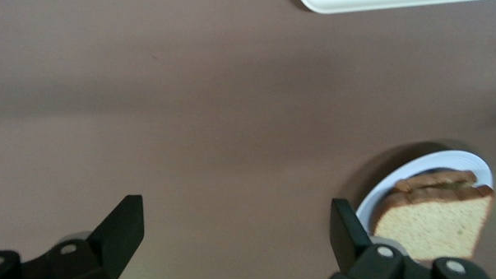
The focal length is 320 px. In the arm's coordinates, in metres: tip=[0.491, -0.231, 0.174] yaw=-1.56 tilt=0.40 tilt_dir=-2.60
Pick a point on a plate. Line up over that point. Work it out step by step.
Plate: at (458, 160)
Spot straight below the gripper: (209, 83)
Gap right in the image ≈ 0.316 m
Gap up in the image ≈ -0.137 m
Image right, in the arm's axes = (cos(yaw), sin(yaw)) = (cos(-1.56), sin(-1.56)) = (0.011, -1.000)
Image up, in the arm's axes = (-sin(yaw), cos(yaw)) = (1.000, 0.011)
Move = gap right × image right + gap up × image up = 0.316 × (0.011, -1.000) + (-0.137) × (1.000, 0.011) = (-0.134, -0.318) m
Goal = tip + move = (0.491, -0.231) + (-0.134, -0.318) = (0.357, -0.549) m
Distance to move = √((-0.134)² + (-0.318)²) = 0.345 m
Lined up to begin with (within 0.02 m)? 0.345 ≥ 0.02, so no
